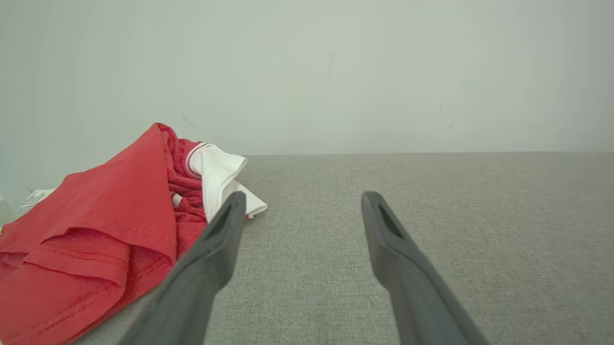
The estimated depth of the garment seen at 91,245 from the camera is 20.9 cm.
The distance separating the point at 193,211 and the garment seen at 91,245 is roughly 8.7 cm.
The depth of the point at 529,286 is 22.1 cm.
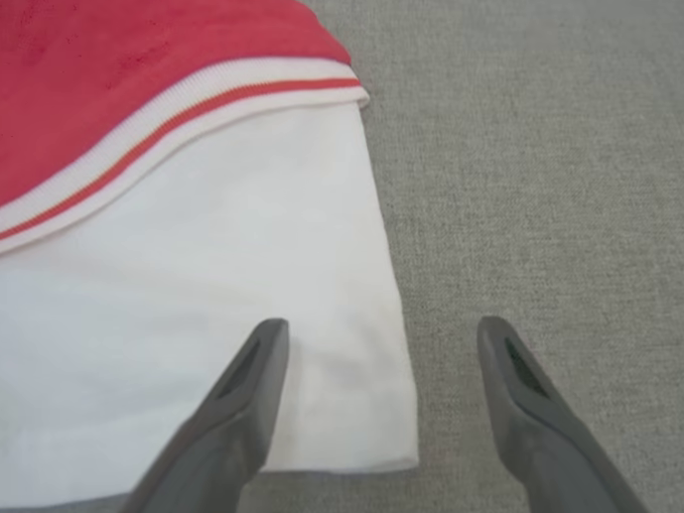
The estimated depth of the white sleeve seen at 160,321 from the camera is 12.6 cm.
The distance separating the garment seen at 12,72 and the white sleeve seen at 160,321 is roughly 10.8 cm.
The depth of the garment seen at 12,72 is 17.0 cm.
